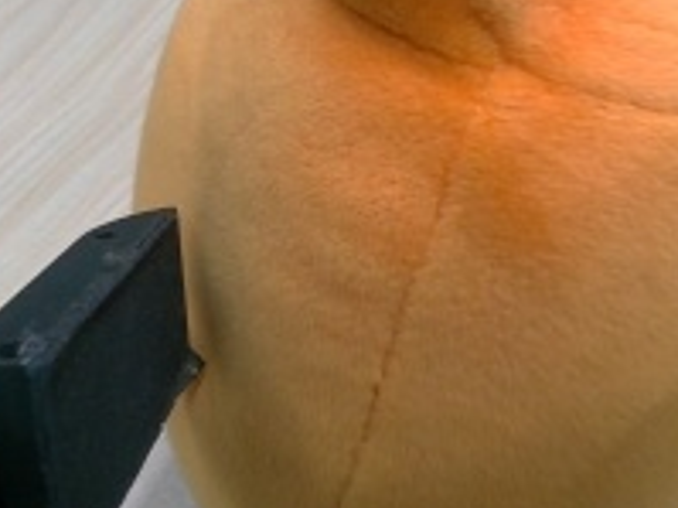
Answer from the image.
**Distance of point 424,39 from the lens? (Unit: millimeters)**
about 75mm

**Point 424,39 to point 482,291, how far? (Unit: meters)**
about 0.027m

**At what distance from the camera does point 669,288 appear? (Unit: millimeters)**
about 77mm

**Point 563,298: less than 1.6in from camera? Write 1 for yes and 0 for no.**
0

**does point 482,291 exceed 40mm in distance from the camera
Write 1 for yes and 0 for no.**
1

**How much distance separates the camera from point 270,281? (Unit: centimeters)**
about 8.6cm

